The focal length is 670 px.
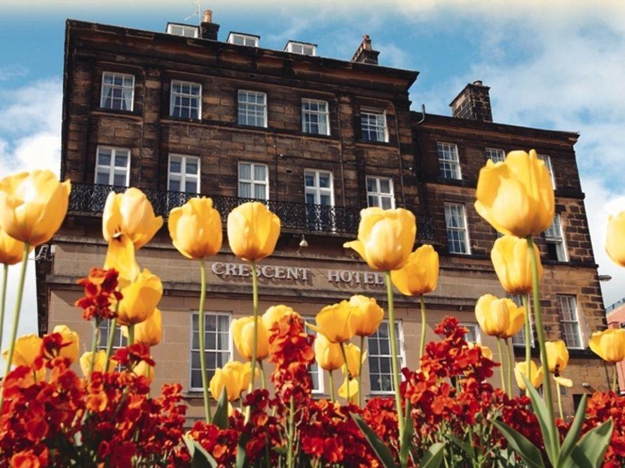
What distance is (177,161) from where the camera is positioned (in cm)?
1995

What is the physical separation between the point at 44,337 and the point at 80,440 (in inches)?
14.5

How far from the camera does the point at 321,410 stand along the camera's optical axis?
8.66 feet

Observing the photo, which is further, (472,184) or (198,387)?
(472,184)

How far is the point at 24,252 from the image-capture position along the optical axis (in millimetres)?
2264

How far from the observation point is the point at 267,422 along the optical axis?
2525 mm

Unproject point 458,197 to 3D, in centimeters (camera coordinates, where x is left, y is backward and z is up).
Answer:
(-514, -2372, 128)

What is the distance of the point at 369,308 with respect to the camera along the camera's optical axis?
3.20 meters

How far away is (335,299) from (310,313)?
70cm

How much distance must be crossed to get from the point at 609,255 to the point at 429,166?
69.2ft

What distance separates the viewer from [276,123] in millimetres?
21429

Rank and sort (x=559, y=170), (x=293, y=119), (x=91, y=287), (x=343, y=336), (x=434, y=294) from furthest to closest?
(x=559, y=170) > (x=293, y=119) > (x=434, y=294) > (x=343, y=336) > (x=91, y=287)

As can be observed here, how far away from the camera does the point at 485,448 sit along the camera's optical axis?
2.80 metres

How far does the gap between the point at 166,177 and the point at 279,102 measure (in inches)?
185

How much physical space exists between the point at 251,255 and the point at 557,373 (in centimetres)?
239

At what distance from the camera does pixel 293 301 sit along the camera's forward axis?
15894 millimetres

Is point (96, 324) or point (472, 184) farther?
point (472, 184)

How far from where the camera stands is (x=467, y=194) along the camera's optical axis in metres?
23.9

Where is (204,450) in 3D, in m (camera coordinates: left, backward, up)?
(0.35, -2.18, -0.70)

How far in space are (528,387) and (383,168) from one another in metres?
19.9

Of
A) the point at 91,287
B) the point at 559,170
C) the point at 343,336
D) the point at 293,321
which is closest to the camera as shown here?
the point at 91,287

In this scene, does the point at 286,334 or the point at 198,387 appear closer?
the point at 286,334

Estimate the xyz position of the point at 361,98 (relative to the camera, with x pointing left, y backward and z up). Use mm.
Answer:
(-1643, -22740, 4585)
